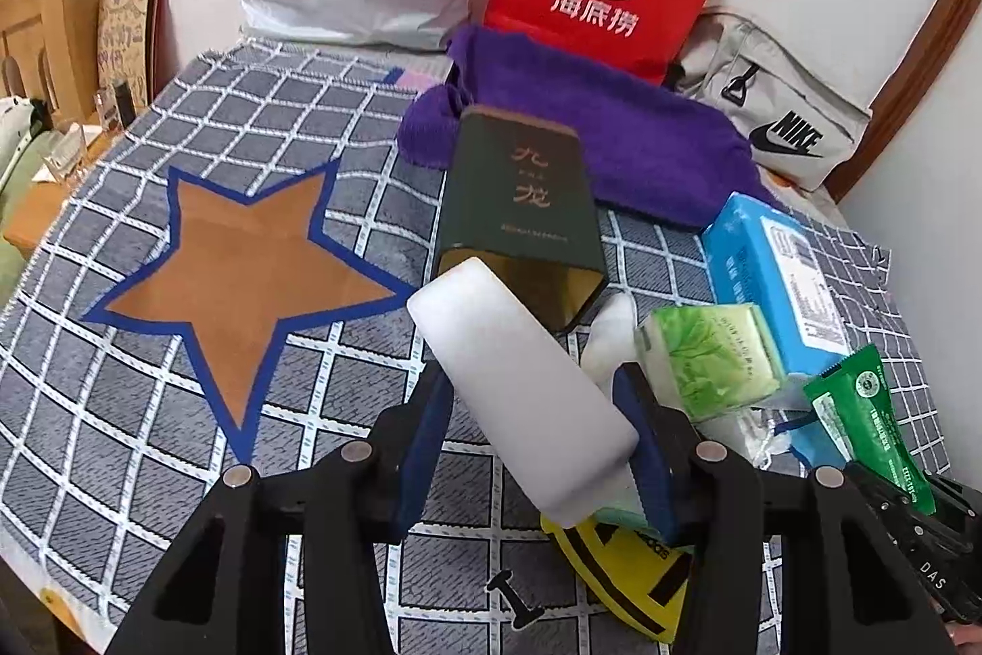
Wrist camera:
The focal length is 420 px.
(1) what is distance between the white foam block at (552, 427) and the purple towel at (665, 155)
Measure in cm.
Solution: 37.4cm
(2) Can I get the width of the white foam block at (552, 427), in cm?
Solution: 2.8cm
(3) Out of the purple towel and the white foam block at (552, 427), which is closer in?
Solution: the white foam block
